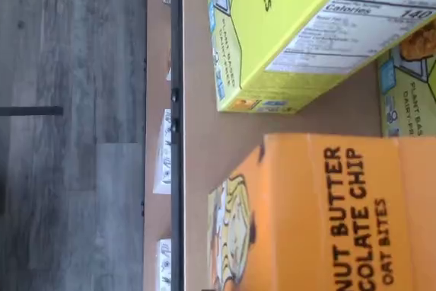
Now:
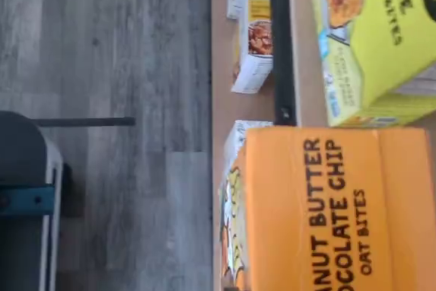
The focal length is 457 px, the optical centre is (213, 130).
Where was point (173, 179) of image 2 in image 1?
[104, 172]
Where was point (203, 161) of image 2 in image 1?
[138, 153]
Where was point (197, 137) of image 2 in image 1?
[131, 128]
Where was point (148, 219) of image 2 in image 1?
[76, 215]
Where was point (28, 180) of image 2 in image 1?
out of view
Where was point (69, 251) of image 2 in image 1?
out of view
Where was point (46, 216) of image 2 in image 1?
out of view
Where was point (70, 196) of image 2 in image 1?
out of view
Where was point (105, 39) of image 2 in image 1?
[31, 21]
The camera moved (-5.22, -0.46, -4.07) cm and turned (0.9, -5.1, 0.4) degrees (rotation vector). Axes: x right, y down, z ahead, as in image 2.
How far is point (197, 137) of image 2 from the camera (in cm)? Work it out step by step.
Match in image 1: (131, 128)
Lens distortion: small
With the camera's turn undone = (131, 128) rotated by (-0.9, 5.1, -0.4) degrees = (172, 136)
Disparity in x = 172 - 197 = -25 px
Pixels from centre = 172 - 213 = -41 px
Depth = (focal length * move right - pixels from centre * move ahead) / disparity = (457 * (-5.22) - (-41) * (-4.07)) / (-25) = (-2385.54 - 166.87) / (-25) = -2552.41 / (-25) = 102.1 cm
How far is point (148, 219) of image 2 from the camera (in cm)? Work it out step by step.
Match in image 1: (76, 215)
Lens distortion: small
With the camera's turn undone = (76, 215) rotated by (-0.9, 5.1, -0.4) degrees = (120, 221)
Disparity in x = 120 - 148 = -28 px
Pixels from centre = 120 - 213 = -93 px
Depth = (focal length * move right - pixels from centre * move ahead) / disparity = (457 * (-5.22) - (-93) * (-4.07)) / (-28) = (-2385.54 - 378.51) / (-28) = -2764.05 / (-28) = 98.7 cm
